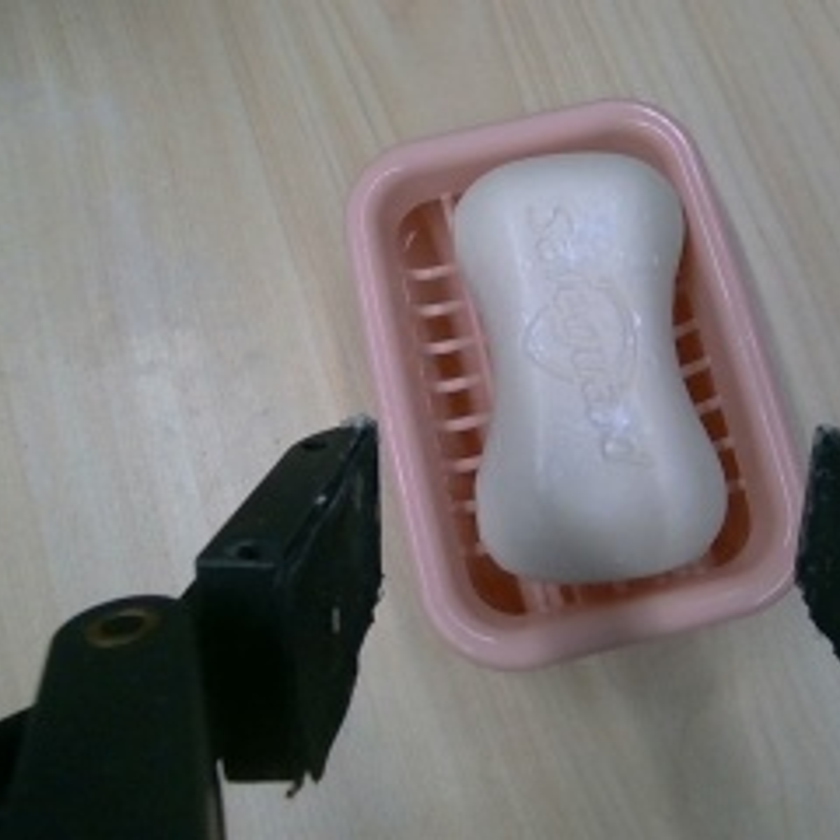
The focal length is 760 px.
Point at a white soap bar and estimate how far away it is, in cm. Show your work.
Location: (596, 474)
Endpoints: (573, 154), (607, 579)
Size in pixels = sqrt((607 - 573)**2 + (579 - 154)**2) = 426 px
True size ~ 8.9 cm
Depth = focal length * true size / size in pixels = 760 * 8.9 / 426 = 15.9 cm
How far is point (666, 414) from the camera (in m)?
0.147
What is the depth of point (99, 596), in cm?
18.8
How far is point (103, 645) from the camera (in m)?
0.064
